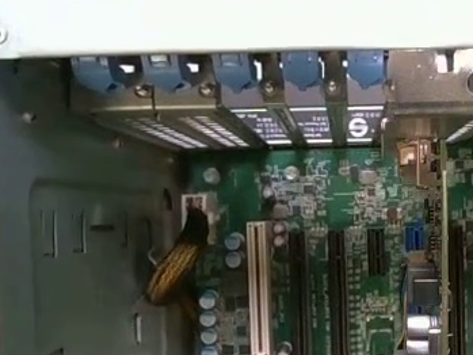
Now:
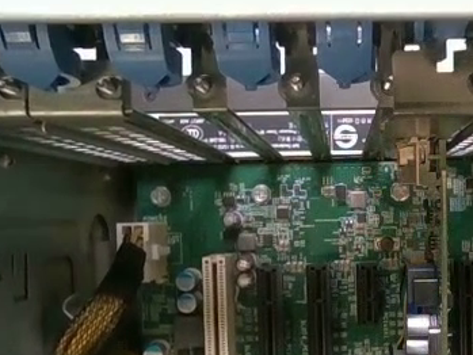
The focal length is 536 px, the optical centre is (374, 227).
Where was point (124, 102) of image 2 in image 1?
[217, 99]
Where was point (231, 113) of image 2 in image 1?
[287, 107]
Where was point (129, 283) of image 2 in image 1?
[199, 237]
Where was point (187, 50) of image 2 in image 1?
[259, 64]
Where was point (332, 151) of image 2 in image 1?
[348, 138]
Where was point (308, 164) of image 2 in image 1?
[328, 150]
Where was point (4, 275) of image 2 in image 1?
[115, 226]
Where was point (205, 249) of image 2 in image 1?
[247, 218]
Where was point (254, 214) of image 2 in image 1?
[285, 190]
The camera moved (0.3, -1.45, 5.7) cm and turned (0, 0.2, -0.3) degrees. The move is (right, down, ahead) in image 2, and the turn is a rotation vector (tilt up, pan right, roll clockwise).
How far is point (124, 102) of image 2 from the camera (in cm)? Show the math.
Match in image 1: (217, 99)
Lens distortion: small
With the camera's turn undone = (217, 99) rotated by (0, -0.2, 0.3) degrees = (216, 98)
Parallax in x = 216 - 124 = 92 px
Pixels from centre = 216 - 374 = -158 px
Depth = (focal length * move right - pixels from centre * move ahead) / parallax = (536 * 0.3 - (-158) * 5.7) / 92 = (160.8 - (-900.6)) / 92 = 1061.4 / 92 = 11.5 cm
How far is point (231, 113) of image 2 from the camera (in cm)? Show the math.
Match in image 1: (287, 107)
Lens distortion: small
With the camera's turn undone = (287, 107) rotated by (0, -0.2, 0.3) degrees = (286, 106)
Parallax in x = 286 - 231 = 55 px
Pixels from centre = 286 - 374 = -88 px
Depth = (focal length * move right - pixels from centre * move ahead) / parallax = (536 * 0.3 - (-88) * 5.7) / 55 = (160.8 - (-501.6)) / 55 = 662.4 / 55 = 12.0 cm
